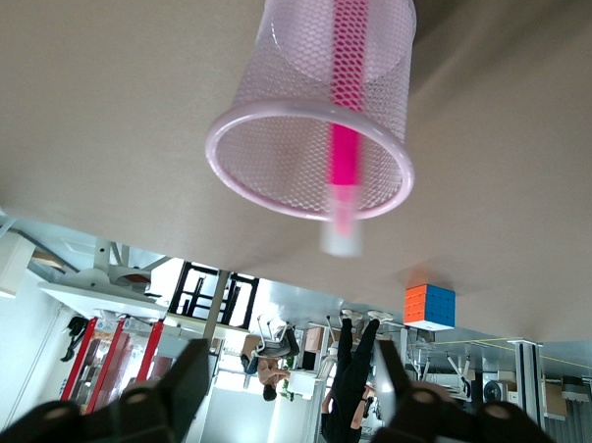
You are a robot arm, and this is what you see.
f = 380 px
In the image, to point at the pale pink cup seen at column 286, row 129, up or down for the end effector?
Up
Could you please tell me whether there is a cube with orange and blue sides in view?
Yes, there is.
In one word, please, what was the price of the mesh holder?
Unknown
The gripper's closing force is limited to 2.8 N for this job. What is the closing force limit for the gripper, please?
2.8 N
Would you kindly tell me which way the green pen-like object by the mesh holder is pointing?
The pen-like object by the mesh holder is bright pink with a whitish end, not green.
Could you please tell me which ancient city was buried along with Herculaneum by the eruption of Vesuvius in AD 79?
Pompeii was buried by that eruption of Mount Vesuvius.
